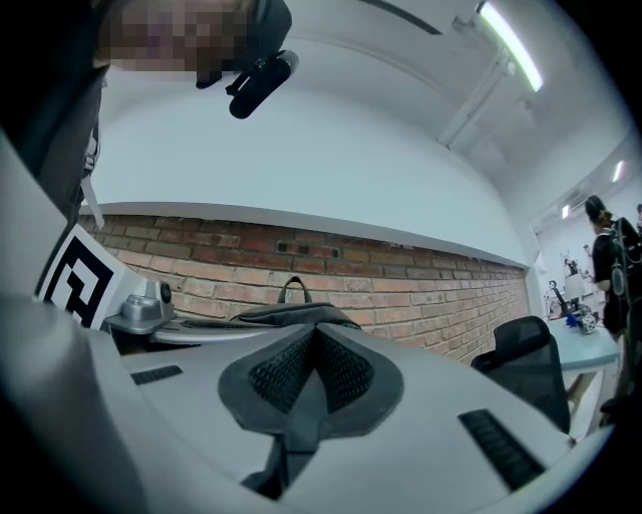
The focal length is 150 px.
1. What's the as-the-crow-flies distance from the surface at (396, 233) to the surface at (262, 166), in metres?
0.534 m
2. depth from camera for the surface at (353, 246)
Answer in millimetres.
588 mm
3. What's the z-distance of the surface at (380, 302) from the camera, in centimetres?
52.7 cm
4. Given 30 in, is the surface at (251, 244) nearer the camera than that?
yep
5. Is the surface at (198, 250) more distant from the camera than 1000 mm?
nope
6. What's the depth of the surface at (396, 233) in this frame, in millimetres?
516 mm
